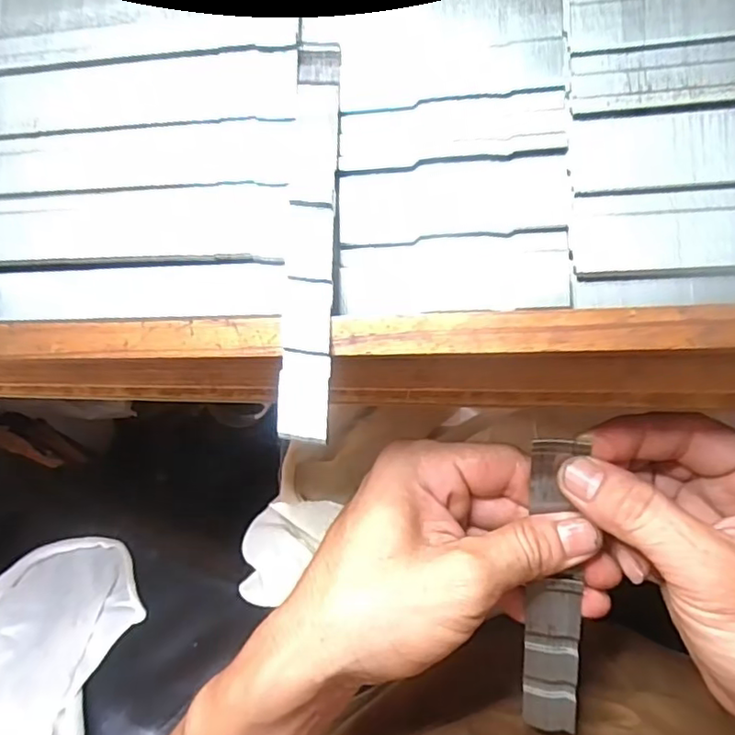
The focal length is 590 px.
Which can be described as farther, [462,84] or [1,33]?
[1,33]

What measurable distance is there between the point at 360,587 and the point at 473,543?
0.047m

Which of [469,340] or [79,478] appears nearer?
[469,340]

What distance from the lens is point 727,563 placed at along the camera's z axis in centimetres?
19.5

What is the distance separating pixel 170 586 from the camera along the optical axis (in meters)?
0.658

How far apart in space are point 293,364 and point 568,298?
0.293ft

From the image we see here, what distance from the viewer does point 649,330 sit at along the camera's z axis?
16.1 centimetres

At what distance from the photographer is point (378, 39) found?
20.6 centimetres

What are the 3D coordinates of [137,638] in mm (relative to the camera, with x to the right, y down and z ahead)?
(-248, 293, 637)

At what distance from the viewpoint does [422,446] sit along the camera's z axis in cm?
24.6

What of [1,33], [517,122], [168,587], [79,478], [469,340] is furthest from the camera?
[79,478]

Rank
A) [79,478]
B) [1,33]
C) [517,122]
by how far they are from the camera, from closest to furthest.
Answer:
[517,122] < [1,33] < [79,478]

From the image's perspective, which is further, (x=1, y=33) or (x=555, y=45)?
(x=1, y=33)

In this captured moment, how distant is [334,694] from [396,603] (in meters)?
0.053

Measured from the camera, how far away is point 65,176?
0.221 metres

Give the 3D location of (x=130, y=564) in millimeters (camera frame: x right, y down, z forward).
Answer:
(-258, 215, 644)

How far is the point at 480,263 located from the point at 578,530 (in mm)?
119

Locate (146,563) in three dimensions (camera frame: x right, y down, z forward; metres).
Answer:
(-0.241, 0.214, 0.645)

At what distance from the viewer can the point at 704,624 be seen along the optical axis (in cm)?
20.0

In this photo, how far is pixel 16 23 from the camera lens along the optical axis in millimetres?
232

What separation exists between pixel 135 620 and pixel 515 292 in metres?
0.603

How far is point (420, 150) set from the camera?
0.652ft
